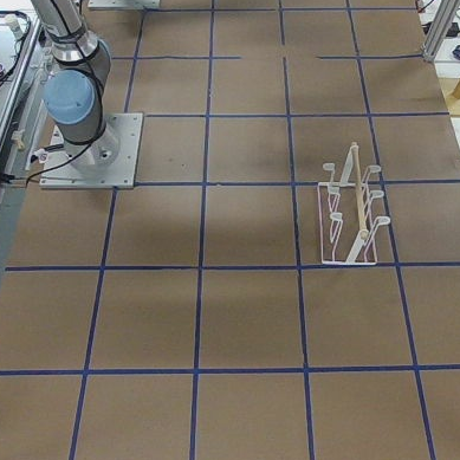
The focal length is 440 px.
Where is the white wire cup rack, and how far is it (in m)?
(349, 224), 1.115 m
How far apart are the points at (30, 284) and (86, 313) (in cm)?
16.6
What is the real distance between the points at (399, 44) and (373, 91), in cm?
24.1
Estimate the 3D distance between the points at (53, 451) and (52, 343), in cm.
21.5
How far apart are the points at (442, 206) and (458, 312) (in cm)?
28.2
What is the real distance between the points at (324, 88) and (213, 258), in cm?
65.1
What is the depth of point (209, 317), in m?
1.003
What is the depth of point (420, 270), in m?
1.055
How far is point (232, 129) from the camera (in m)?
1.274
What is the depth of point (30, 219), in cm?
113.0
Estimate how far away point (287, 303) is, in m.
1.017
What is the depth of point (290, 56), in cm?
142.9
